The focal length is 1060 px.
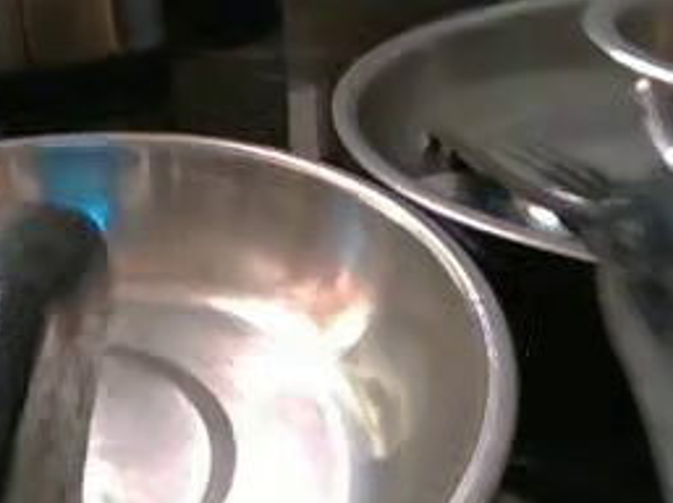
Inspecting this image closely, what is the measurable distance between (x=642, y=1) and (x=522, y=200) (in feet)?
0.221

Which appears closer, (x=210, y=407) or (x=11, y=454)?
(x=11, y=454)

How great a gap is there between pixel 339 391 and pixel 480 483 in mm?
59

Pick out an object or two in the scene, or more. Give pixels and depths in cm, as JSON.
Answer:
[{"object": "plate", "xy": [218, 362], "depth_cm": 21.6}]

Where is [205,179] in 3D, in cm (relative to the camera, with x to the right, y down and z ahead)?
(-2.9, -1.6, 22.2)

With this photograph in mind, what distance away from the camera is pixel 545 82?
0.995 feet

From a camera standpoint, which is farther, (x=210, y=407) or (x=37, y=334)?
(x=210, y=407)

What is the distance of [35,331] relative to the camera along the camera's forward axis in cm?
7.0

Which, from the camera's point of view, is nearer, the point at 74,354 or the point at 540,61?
the point at 74,354

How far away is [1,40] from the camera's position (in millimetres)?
350

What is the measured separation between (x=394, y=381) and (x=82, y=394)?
4.54 inches

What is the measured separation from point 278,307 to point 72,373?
0.142 m

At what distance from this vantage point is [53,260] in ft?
0.259

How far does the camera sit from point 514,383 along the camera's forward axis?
0.536 feet

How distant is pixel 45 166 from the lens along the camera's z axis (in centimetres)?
23.1

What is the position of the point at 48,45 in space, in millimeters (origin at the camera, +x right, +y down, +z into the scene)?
(-102, -73, 355)

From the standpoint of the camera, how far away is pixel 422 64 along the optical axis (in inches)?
11.79

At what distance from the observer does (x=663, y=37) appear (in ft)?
0.915
